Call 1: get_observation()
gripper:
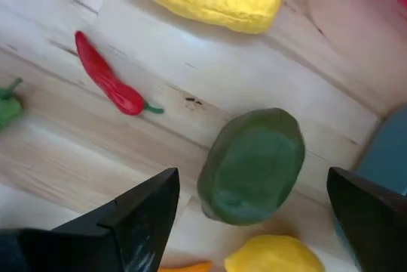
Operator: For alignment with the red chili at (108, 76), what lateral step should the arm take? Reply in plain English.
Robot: Roughly 8.0cm to the left.
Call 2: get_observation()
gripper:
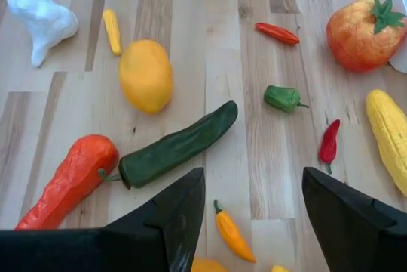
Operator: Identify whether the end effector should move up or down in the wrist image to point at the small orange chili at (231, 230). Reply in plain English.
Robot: Nudge it down.
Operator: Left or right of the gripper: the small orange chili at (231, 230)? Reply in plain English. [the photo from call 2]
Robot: Left, no doubt.
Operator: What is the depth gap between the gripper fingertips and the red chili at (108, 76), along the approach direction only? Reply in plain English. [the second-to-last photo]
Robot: Estimated 4.5cm.
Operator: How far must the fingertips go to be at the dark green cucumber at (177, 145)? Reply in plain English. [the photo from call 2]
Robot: I'd put it at 13.5cm.
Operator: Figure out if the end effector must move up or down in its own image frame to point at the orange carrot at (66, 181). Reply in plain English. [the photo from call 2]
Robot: Down.
